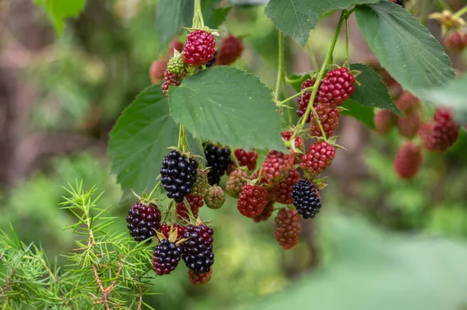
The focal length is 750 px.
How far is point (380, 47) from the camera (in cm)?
34.5
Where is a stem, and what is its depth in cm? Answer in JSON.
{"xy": [279, 65], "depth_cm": 38.3}
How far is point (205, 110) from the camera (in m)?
0.342
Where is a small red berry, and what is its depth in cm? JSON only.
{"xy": [287, 228], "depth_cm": 37.8}
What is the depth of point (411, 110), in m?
0.489
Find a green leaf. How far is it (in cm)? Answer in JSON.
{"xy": [228, 108], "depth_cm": 34.1}
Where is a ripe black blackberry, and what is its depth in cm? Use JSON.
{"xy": [178, 175], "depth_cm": 34.1}
